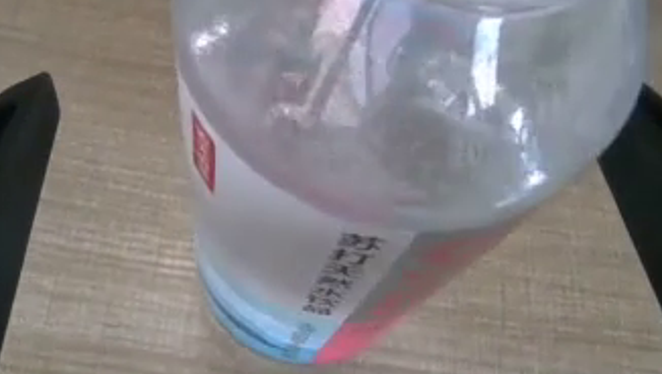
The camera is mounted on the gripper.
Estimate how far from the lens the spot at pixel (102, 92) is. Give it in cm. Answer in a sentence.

The spot at pixel (102, 92) appears at a camera distance of 25.6 centimeters.

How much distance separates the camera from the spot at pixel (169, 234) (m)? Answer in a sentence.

The range from the camera to the spot at pixel (169, 234) is 0.237 meters.

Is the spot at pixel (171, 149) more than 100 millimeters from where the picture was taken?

yes

